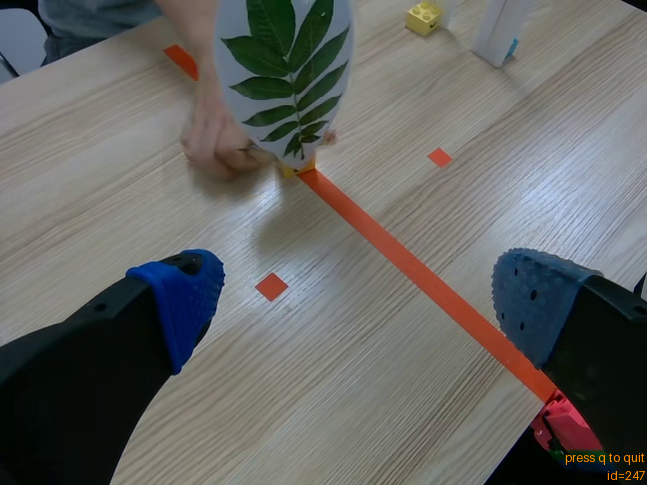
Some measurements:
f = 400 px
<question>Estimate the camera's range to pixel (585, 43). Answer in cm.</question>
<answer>Approximately 49.3 cm.</answer>
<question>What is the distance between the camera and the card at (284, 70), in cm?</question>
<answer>Approximately 27.3 cm.</answer>
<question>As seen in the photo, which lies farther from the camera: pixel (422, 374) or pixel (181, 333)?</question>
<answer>Pixel (422, 374).</answer>
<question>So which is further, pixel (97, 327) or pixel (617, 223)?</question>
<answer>Pixel (617, 223).</answer>
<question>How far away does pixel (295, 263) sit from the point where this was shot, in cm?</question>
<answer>Approximately 34.4 cm.</answer>
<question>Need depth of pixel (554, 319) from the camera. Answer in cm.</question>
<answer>Approximately 9.2 cm.</answer>
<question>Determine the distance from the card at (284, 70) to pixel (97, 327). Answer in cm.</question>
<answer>Approximately 24.2 cm.</answer>
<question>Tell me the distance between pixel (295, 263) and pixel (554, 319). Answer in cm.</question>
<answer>Approximately 26.4 cm.</answer>
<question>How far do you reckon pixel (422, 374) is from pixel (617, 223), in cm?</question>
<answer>Approximately 24.4 cm.</answer>
